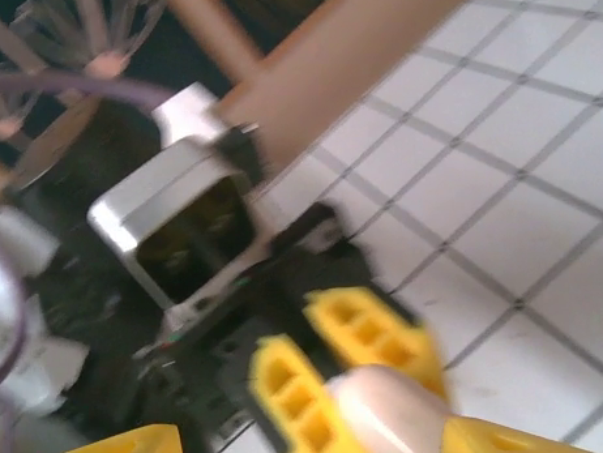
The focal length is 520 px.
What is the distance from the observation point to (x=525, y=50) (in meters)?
0.600

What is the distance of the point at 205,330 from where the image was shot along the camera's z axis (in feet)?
0.625

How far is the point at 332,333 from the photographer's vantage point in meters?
0.173

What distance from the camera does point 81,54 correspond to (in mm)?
643

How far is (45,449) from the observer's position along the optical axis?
644mm

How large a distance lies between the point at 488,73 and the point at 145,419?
535 millimetres

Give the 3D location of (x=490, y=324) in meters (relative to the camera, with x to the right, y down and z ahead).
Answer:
(0.154, 0.080, 0.417)

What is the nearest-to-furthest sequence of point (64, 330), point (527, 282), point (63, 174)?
point (63, 174), point (64, 330), point (527, 282)

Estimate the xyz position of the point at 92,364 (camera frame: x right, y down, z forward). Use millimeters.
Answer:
(-193, 127, 464)

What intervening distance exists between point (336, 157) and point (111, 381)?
0.391 metres

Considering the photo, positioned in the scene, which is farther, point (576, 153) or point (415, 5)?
point (415, 5)

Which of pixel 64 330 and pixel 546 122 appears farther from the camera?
pixel 546 122

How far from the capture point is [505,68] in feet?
1.969

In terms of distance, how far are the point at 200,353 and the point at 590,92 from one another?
48.2 cm

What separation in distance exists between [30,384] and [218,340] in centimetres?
30.1

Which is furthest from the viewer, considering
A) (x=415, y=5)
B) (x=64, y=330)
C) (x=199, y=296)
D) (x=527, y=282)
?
(x=415, y=5)

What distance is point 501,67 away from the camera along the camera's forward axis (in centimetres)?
60.5

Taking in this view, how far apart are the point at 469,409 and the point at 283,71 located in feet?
1.765

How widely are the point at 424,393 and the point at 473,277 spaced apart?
0.336 meters

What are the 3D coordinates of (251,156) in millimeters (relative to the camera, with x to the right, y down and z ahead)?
(-17, -23, 173)

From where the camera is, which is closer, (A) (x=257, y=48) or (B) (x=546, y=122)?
(B) (x=546, y=122)

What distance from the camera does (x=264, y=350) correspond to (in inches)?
6.81

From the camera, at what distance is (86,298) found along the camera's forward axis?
10.63 inches
